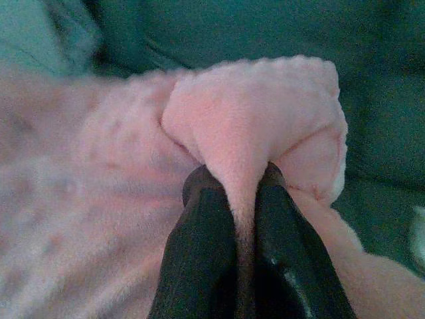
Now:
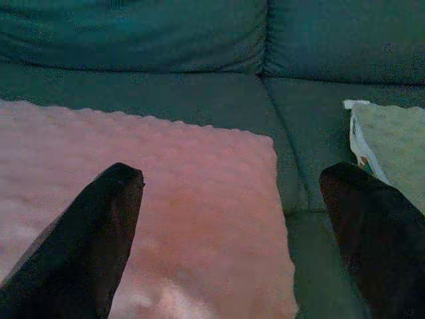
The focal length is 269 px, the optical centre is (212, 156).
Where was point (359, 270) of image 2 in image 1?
on the gripper
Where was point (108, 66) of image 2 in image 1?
hidden
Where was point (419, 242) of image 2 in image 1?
on the gripper
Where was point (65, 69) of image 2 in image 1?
hidden
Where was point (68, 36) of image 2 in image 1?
hidden
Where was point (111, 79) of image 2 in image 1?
hidden
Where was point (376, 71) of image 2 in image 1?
out of view
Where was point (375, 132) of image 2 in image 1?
out of view
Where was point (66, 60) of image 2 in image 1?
hidden
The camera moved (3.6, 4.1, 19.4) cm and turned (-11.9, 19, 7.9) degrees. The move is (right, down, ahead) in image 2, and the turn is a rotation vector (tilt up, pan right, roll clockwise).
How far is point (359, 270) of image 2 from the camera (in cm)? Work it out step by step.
In image 1: it moves with the camera, so can't triangulate
Estimated depth: about 7.6 cm
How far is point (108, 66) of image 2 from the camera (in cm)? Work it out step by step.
In image 1: hidden, so can't triangulate
Estimated depth: about 39.7 cm
